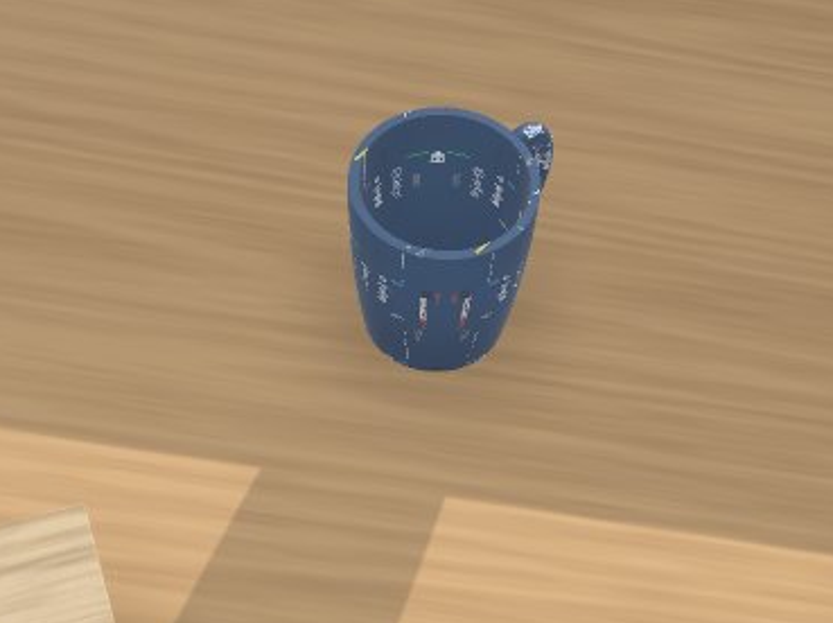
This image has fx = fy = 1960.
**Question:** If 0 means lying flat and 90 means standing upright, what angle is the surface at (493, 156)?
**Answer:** 88°

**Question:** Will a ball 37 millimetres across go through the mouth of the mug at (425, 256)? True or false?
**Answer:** true

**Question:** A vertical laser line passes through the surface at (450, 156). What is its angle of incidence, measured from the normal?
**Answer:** 87°

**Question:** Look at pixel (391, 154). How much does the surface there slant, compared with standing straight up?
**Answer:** 2°

